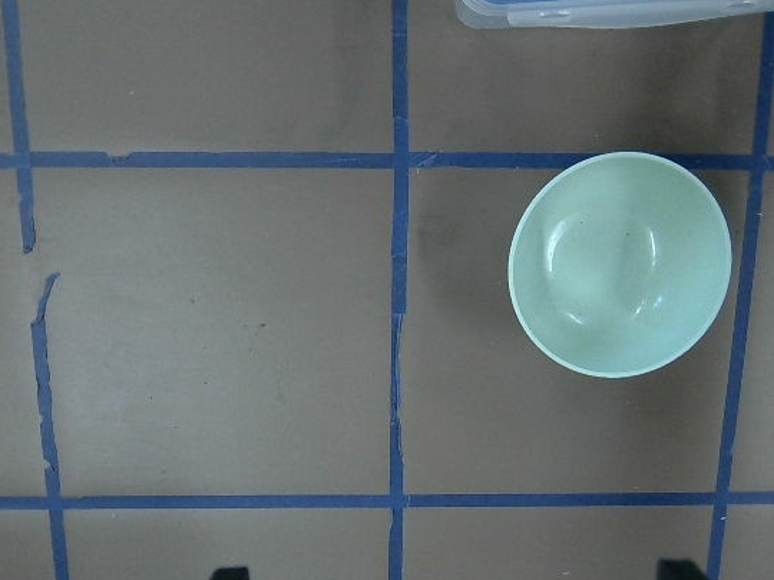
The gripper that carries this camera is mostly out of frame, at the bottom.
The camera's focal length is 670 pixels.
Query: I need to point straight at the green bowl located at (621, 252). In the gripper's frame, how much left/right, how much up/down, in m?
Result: Move the gripper 0.137 metres to the right and 0.083 metres up.
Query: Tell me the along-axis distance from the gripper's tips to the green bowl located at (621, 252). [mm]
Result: About 304 millimetres.
